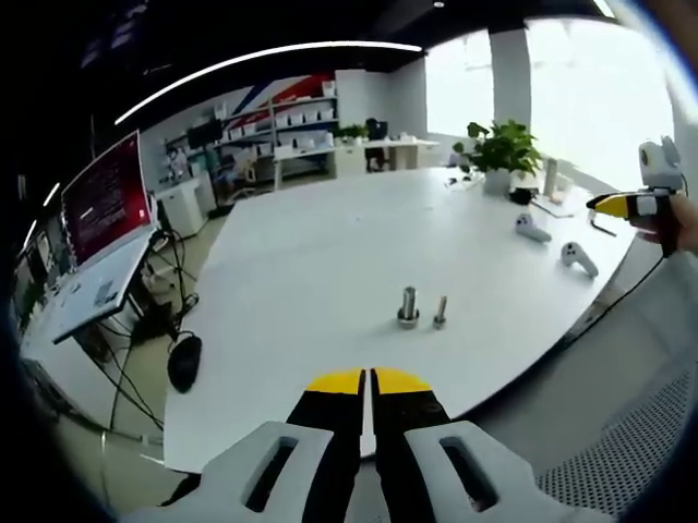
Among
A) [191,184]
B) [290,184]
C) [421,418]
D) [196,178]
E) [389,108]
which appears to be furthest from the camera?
[389,108]

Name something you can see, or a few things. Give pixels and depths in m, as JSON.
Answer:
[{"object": "potted plant", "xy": [500, 147], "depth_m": 0.762}, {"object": "white table", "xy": [316, 251], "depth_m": 0.564}, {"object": "short threaded stud", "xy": [408, 306], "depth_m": 0.333}, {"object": "thinner bolt", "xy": [440, 314], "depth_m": 0.342}, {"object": "mouse", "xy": [183, 362], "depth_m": 0.268}]

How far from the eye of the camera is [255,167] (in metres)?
4.205

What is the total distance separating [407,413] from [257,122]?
5.974m

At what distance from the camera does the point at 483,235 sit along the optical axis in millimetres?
578

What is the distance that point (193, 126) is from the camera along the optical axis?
3.734 metres

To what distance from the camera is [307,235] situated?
63.8 cm

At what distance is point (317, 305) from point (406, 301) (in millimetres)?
165

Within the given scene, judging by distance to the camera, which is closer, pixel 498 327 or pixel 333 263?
pixel 498 327

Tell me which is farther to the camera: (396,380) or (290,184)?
(290,184)

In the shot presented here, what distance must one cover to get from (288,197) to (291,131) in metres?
4.711

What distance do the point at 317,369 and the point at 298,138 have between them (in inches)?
217.85

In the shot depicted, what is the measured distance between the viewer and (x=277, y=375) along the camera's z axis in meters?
0.290

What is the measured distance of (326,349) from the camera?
32.8cm

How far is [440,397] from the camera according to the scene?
0.249 m

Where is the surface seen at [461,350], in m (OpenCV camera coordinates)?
(0.146, 0.127, 0.304)

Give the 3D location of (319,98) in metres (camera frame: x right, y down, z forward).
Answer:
(-1.018, -3.831, 4.264)

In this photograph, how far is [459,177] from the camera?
3.712 feet
